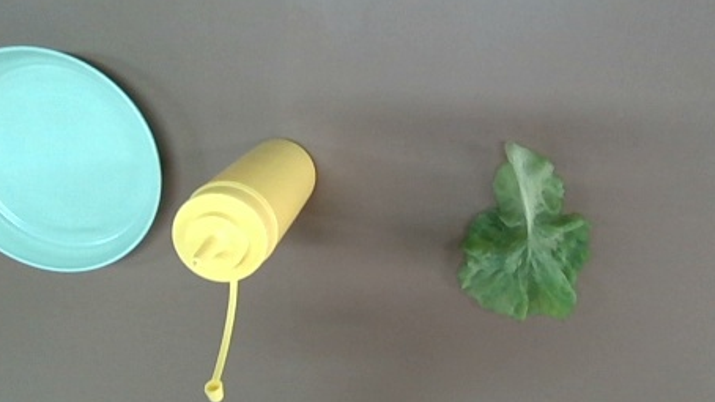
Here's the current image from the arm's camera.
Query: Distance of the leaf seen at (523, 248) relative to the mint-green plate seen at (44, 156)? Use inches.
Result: 17.2 in.
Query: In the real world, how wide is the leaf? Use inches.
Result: 4.2 in.
